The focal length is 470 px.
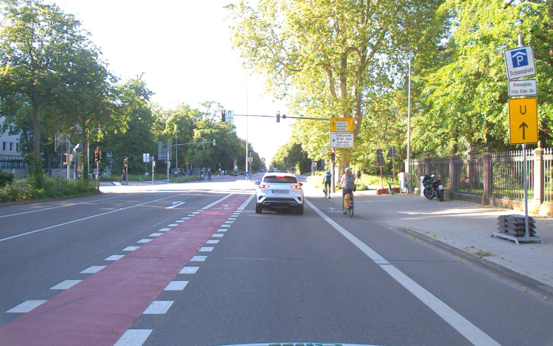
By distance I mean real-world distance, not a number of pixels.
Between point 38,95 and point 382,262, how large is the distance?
22.9 meters

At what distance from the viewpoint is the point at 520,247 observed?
9073 millimetres

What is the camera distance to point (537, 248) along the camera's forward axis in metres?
8.84

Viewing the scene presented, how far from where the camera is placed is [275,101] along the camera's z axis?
37455 mm

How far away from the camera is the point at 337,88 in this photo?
144ft

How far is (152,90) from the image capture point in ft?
252

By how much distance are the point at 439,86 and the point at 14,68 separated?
68.8 ft

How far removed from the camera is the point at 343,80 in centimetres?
3889

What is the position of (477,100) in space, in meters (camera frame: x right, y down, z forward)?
(7.49, -2.52, 17.69)

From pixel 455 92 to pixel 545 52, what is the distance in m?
3.73

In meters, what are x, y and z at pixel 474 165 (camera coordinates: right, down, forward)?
(8.38, -0.17, 20.12)

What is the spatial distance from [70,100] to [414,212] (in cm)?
1993

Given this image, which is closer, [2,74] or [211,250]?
[211,250]

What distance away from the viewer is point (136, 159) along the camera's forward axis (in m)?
74.1

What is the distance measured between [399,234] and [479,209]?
20.8 feet

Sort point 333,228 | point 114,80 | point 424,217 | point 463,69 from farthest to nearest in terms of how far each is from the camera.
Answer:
point 114,80 → point 463,69 → point 424,217 → point 333,228

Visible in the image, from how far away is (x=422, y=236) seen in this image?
36.9 ft

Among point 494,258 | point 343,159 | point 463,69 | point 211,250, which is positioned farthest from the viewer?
point 343,159

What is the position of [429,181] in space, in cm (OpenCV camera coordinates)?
(703, 51, 2207)

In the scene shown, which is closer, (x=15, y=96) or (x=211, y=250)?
(x=211, y=250)

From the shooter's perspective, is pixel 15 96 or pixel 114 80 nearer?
pixel 15 96

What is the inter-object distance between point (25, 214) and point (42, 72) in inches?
480

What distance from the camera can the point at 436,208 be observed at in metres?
18.1
